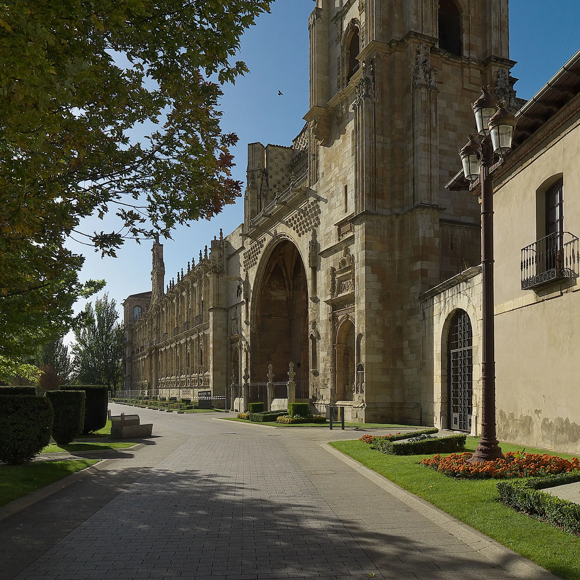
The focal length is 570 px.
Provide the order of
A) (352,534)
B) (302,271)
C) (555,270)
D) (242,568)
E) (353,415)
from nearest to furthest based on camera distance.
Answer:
(242,568) < (352,534) < (555,270) < (353,415) < (302,271)

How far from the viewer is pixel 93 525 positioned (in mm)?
7113

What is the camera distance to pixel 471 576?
5.05 meters

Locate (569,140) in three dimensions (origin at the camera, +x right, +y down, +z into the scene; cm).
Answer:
(609, -326, 1235)

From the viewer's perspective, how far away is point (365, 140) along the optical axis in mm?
25562

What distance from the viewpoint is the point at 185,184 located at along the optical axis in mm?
10445

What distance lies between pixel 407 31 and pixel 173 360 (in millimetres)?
54317

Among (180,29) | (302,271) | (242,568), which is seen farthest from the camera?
(302,271)

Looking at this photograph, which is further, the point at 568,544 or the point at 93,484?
the point at 93,484

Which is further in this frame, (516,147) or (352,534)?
(516,147)

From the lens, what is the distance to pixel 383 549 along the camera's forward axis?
19.3 feet

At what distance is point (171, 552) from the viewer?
5.91m

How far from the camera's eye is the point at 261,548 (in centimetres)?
601

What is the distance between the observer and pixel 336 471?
444 inches

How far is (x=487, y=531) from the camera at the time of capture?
6180mm

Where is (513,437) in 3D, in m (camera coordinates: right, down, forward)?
(5.59, 3.70, 14.20)

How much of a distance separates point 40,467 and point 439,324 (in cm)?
1495

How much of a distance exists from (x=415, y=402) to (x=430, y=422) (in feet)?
4.91

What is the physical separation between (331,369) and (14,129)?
23.4 meters

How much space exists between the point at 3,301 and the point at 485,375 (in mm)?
8377

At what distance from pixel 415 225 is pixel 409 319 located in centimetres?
404

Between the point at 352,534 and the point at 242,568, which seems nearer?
the point at 242,568

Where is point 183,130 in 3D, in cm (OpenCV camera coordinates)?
(-199, -297, 1056)
